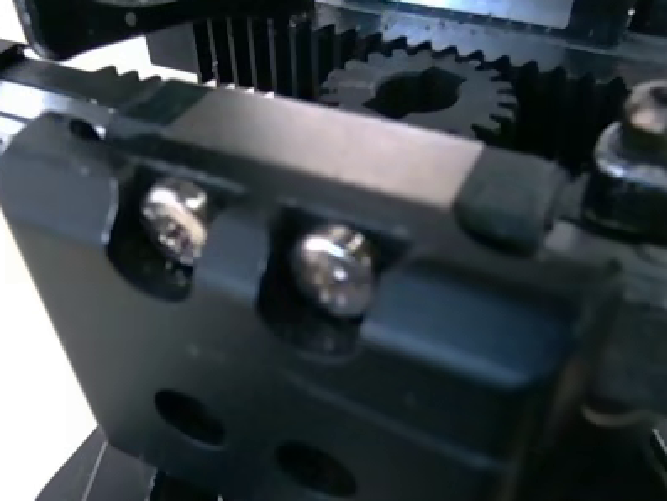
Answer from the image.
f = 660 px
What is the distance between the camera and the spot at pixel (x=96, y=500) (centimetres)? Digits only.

6.2

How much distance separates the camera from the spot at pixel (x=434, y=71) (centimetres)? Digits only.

6.3

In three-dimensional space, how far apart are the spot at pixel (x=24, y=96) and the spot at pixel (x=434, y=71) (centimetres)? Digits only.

3.8

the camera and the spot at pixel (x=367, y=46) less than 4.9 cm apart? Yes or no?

No.

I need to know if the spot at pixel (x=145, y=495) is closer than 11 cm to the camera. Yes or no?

Yes.

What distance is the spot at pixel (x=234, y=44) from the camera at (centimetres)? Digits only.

7.1

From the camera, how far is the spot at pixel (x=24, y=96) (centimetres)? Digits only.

6.1

